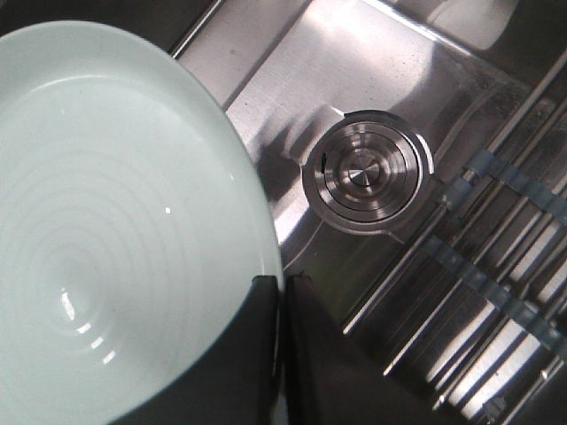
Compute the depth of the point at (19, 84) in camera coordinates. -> 0.175m
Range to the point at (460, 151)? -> 0.455m
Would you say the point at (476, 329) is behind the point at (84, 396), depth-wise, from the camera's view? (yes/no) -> yes
